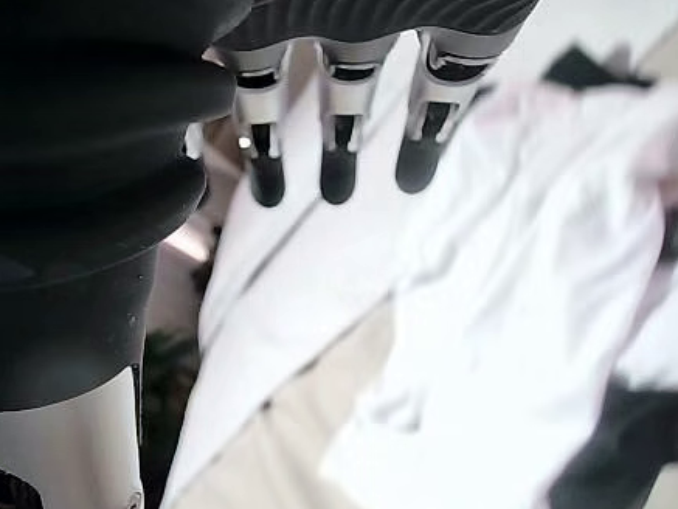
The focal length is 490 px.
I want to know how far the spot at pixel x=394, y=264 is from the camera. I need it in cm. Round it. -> The camera is 56 centimeters from the spot at pixel x=394, y=264.
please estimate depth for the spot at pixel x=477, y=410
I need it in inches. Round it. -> About 14 inches from the camera.
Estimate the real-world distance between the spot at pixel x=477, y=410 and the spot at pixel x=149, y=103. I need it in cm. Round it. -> Close to 36 centimeters.
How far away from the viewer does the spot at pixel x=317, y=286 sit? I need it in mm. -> Looks like 686 millimeters.
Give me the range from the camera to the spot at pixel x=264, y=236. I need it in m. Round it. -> About 0.97 meters.
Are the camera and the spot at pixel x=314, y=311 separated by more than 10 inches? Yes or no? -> yes
